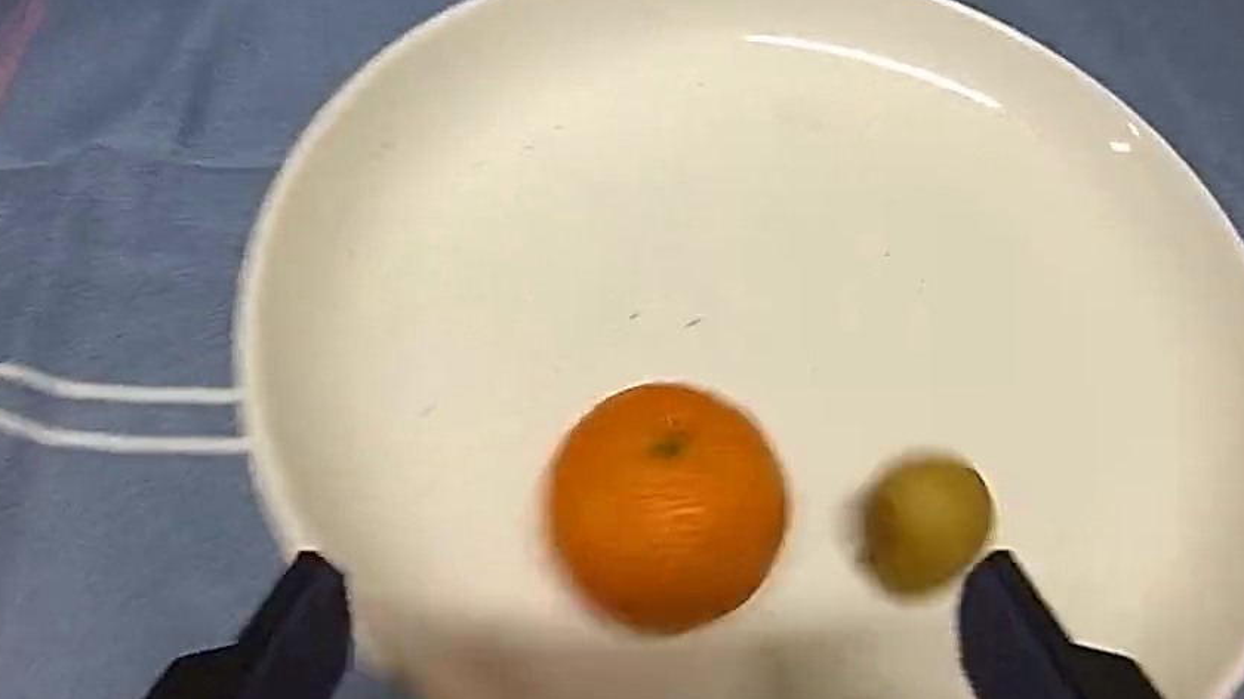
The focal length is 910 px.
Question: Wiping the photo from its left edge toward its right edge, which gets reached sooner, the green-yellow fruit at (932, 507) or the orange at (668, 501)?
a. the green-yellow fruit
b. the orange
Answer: b

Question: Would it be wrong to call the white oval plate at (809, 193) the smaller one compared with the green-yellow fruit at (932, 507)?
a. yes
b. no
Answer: a

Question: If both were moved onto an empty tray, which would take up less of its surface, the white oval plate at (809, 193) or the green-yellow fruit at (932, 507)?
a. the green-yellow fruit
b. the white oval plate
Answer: a

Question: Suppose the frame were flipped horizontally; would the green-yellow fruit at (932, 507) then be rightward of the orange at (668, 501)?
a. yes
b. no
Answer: b

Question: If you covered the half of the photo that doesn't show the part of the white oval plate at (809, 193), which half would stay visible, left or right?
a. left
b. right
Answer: b

